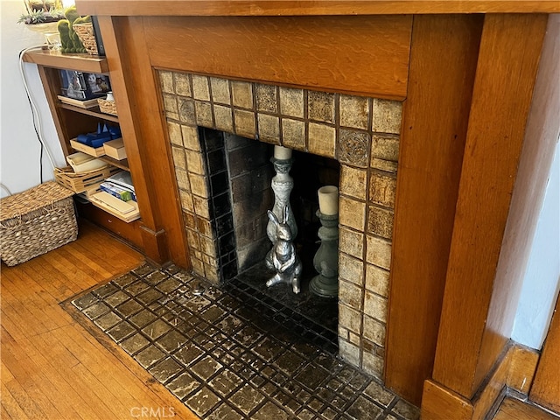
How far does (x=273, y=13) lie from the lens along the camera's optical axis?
1137 mm

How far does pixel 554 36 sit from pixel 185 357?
1.45 m

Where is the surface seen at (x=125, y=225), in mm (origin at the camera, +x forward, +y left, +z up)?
(2377, 815, -81)

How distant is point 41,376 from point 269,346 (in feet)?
2.69

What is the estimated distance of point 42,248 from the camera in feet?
7.64

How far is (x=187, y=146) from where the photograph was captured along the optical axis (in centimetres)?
179

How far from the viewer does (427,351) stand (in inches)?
51.0

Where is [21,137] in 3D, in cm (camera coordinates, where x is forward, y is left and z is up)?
(236, 136, 38)

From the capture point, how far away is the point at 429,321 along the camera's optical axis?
1.26 metres

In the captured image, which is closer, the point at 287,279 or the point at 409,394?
the point at 409,394

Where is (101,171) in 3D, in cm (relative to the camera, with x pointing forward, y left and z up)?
(244, 96, 21)

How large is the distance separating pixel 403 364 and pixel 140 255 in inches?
56.9

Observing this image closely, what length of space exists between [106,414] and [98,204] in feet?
3.80

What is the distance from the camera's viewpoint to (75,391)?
5.04 ft

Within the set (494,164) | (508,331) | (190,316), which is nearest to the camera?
(494,164)

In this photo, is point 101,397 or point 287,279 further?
point 287,279

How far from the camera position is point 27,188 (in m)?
2.44

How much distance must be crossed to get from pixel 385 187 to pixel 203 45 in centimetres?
76

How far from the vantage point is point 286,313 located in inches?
71.5

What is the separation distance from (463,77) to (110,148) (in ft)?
5.76

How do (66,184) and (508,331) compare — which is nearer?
(508,331)

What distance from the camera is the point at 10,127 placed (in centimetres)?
230

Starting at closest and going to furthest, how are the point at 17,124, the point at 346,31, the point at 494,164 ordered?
the point at 494,164 → the point at 346,31 → the point at 17,124
